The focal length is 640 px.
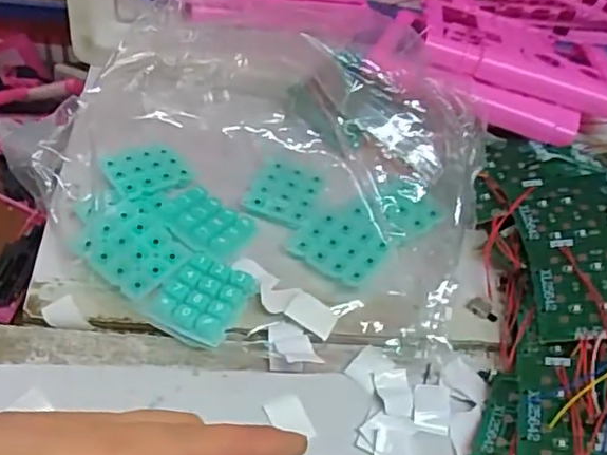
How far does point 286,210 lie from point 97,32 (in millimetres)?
226

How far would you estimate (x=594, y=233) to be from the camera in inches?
16.37

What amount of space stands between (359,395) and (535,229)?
161mm

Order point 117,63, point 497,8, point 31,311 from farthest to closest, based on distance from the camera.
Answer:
point 497,8
point 117,63
point 31,311

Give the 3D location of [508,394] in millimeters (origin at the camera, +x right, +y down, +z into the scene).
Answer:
(114, 94, 367)

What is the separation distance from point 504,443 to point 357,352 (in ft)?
0.305

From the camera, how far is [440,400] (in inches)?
14.75

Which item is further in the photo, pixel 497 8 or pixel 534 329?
pixel 497 8

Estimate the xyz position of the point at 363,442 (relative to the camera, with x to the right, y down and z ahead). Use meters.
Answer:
(0.032, 0.117, 0.349)

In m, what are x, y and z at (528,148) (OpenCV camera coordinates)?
(0.162, -0.057, 0.483)

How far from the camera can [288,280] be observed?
406 millimetres

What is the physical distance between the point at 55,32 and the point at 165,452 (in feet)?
3.346

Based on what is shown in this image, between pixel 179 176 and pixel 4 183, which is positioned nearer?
pixel 179 176

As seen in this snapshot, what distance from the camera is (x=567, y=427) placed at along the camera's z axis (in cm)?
33.0

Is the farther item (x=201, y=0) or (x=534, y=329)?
(x=201, y=0)

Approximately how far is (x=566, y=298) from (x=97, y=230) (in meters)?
0.282

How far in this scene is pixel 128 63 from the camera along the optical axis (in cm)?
40.8

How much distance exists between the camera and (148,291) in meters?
0.375

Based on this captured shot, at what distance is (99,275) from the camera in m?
0.373

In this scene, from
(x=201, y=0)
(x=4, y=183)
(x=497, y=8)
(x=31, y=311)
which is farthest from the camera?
(x=4, y=183)

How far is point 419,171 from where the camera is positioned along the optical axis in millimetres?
373

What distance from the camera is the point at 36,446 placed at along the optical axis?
19.0cm

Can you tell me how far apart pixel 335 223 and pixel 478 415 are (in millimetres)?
149
